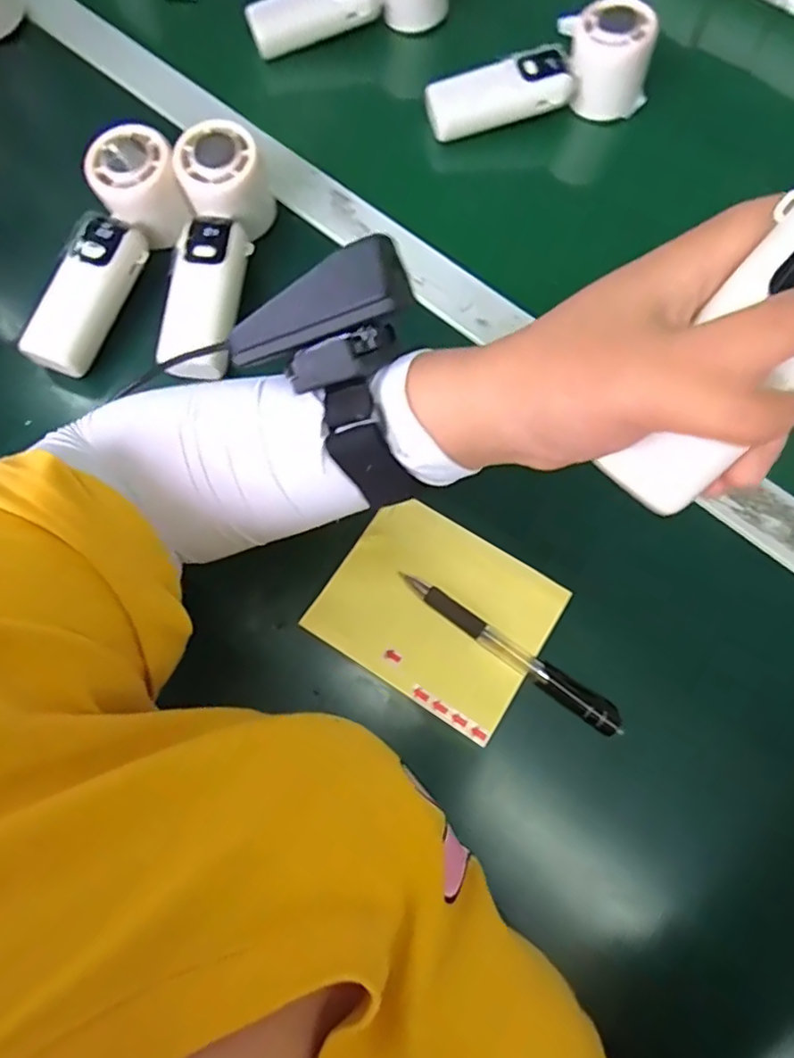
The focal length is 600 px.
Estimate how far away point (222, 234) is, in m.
0.385
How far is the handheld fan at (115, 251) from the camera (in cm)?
40.3
